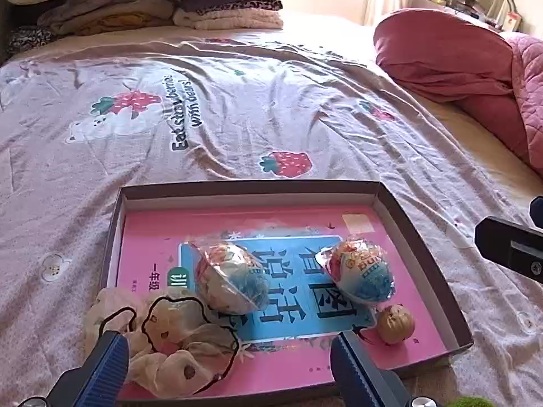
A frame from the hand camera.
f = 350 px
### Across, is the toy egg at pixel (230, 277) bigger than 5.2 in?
No.

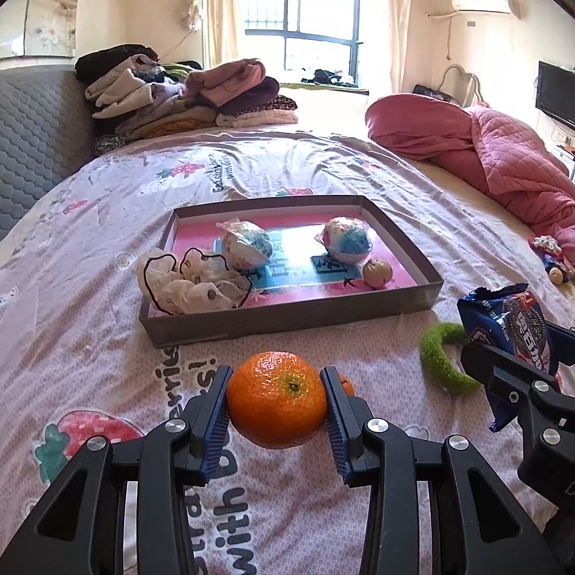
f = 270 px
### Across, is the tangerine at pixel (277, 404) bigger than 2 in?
No.

